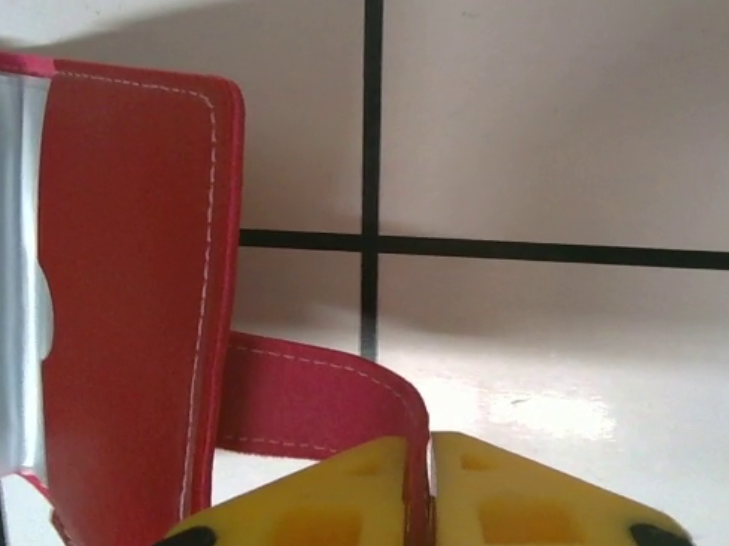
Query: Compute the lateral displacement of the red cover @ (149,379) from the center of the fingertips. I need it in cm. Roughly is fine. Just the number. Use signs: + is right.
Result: -5
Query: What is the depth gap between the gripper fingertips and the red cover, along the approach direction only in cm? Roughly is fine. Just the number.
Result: 2
